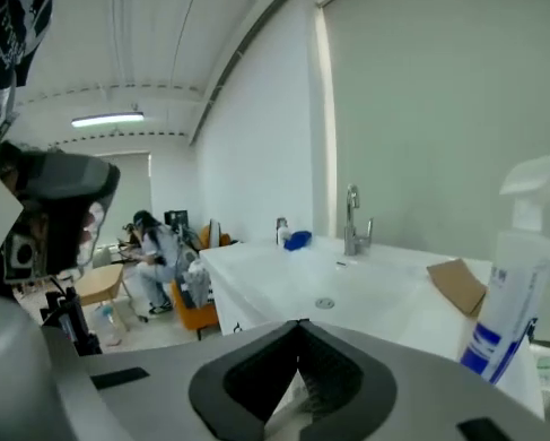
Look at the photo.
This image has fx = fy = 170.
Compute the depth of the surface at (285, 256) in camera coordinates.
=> 72 cm.
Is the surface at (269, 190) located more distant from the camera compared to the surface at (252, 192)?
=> No.
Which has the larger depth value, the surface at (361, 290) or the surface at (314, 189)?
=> The surface at (314, 189).
